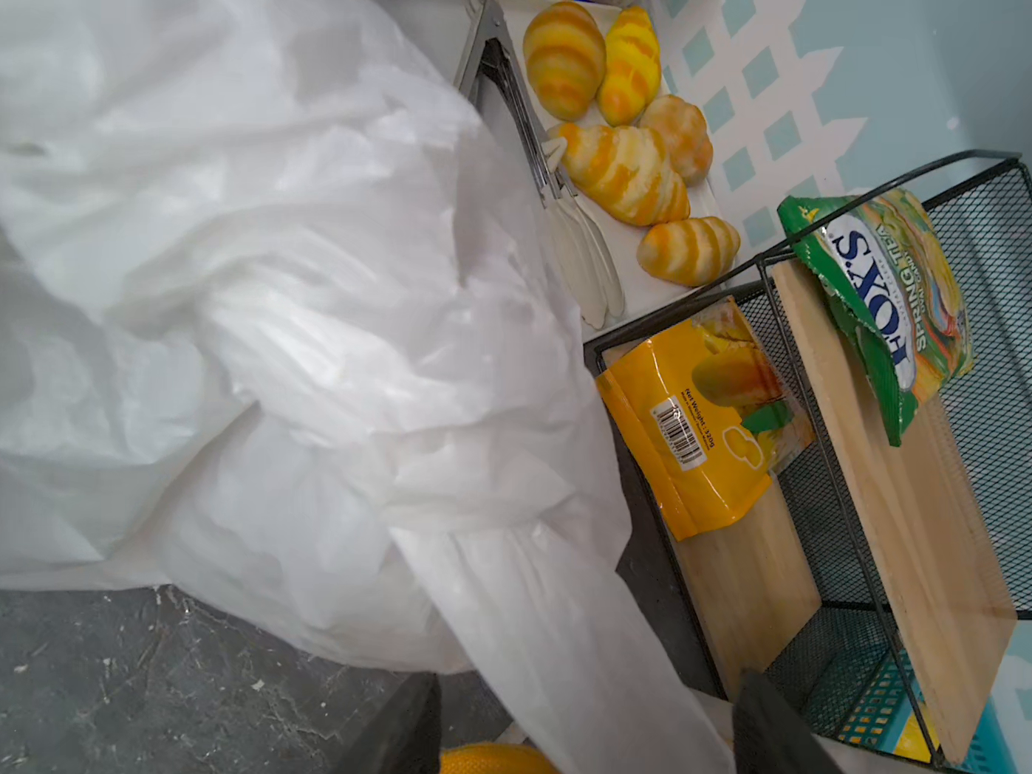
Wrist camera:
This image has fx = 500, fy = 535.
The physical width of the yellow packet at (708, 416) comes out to 0.128 m.
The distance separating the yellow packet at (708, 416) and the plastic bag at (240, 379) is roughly 0.305 m.
